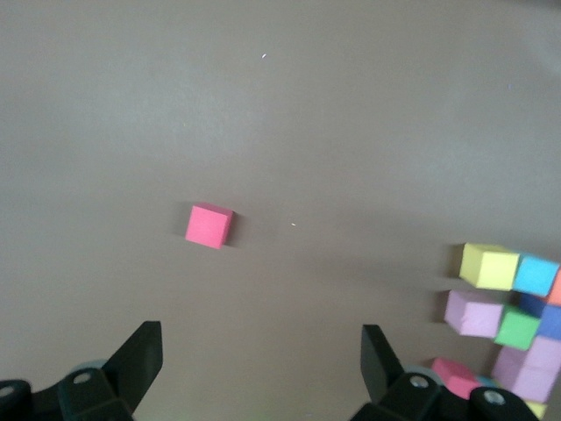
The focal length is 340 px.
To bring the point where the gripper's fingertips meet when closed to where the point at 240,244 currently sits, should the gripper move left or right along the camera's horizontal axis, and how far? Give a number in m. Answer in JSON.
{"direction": "left", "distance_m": 0.068}

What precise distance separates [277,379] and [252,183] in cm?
38.7

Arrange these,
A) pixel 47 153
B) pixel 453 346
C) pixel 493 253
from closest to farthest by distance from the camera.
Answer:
pixel 493 253, pixel 47 153, pixel 453 346

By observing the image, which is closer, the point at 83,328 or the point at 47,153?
the point at 47,153

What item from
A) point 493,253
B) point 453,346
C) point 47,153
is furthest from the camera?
point 453,346

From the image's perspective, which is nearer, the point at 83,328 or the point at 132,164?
the point at 132,164

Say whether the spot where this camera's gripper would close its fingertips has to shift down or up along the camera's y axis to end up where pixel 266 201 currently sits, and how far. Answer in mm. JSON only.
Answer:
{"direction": "up", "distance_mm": 85}

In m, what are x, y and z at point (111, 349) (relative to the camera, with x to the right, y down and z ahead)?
(-0.336, 0.265, 0.661)

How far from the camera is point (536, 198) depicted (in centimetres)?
60.8

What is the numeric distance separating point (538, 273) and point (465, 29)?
0.428 meters

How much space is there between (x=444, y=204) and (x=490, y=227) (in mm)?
97

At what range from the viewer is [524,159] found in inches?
23.52

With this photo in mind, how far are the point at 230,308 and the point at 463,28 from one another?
63.9 centimetres

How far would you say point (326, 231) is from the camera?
62.0cm

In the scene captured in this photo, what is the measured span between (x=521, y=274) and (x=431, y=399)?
1.952ft

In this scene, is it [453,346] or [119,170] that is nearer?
[119,170]

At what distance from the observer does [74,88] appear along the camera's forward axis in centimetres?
58.5

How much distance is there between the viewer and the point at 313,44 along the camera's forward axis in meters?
0.571

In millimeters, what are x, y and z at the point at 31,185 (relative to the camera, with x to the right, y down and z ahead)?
(-457, -52, 612)

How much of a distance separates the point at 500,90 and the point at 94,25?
0.701m

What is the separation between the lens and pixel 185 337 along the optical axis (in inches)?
25.81

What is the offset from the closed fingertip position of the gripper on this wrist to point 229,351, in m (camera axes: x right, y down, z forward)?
(-0.095, 0.204, 0.494)

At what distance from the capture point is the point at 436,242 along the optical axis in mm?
622

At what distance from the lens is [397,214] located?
61.4 centimetres

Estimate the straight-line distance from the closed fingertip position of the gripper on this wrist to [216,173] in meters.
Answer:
0.474

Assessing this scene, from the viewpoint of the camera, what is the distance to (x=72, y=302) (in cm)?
64.7

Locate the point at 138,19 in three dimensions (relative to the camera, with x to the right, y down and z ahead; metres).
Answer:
(-0.243, -0.328, 0.567)
